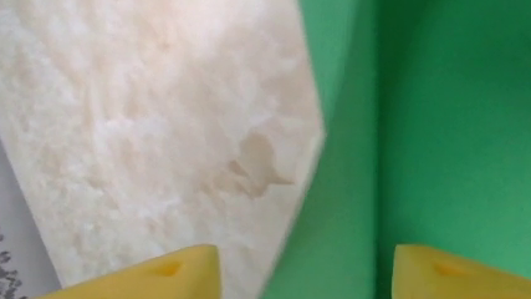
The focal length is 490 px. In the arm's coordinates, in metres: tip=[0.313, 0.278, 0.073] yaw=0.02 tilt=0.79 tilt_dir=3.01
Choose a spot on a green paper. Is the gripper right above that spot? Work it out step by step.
Green paper: at (494, 165)
Where the gripper would land: (471, 152)
Error right in the image ≈ 0.006 m
Error up in the image ≈ -0.002 m
Image right, in the arm's axes = (cos(yaw), sin(yaw)) = (cos(0.02), sin(0.02)) = (1.000, 0.020)
Image up, in the arm's axes = (-sin(yaw), cos(yaw)) = (-0.020, 1.000)
Move = error right × image right + error up × image up = 0.006 × (1.000, 0.020) + (-0.002) × (-0.020, 1.000) = (0.006, -0.002) m
Target = tip + move = (0.313, 0.278) + (0.006, -0.002) = (0.319, 0.276) m
Distance to move = √(0.006² + (-0.002)²) = 0.006 m
Lined up (within 0.02 m)? 0.006 < 0.02, so yes
